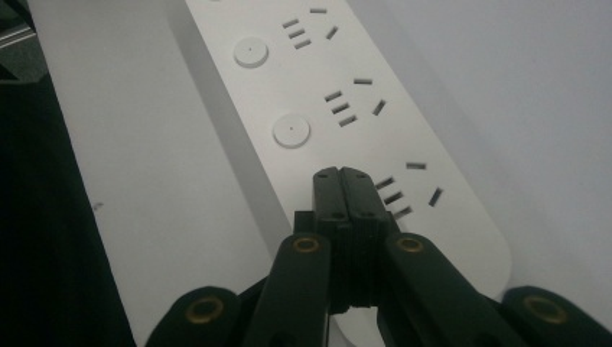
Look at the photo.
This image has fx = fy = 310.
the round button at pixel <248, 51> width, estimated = 1.5 cm
